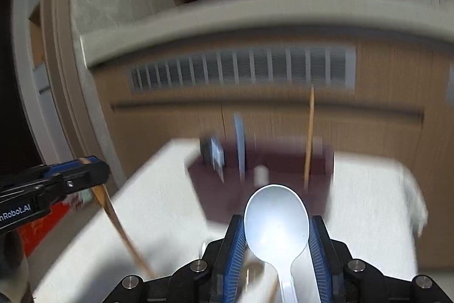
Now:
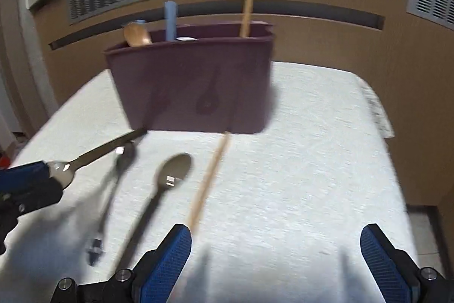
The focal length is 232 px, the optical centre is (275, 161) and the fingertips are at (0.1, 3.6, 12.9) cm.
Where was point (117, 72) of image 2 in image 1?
[196, 180]
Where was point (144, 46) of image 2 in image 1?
[220, 166]
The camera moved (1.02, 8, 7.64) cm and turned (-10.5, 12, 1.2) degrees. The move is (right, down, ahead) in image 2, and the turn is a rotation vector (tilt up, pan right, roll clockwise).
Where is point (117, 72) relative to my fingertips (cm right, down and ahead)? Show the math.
Match in image 1: (196, 180)
Lens distortion: too large to triangulate
Depth ≈ 18.9 cm
Right of the camera ≈ -16.8 cm
Down from the camera ≈ -9.4 cm
From the fingertips = (right, down, depth) - fingertips = (-16.8, -9.4, 18.9) - (0.1, 3.6, 12.9) = (-16.9, -13.0, 6.0) cm
Between the fingers? no
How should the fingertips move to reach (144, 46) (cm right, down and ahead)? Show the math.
Match in image 1: (220, 166)
Lens distortion: too large to triangulate
Depth ≈ 17.1 cm
Right of the camera ≈ -12.3 cm
Down from the camera ≈ -10.7 cm
From the fingertips = (right, down, depth) - fingertips = (-12.3, -10.7, 17.1) - (0.1, 3.6, 12.9) = (-12.4, -14.3, 4.2) cm
Between the fingers? no
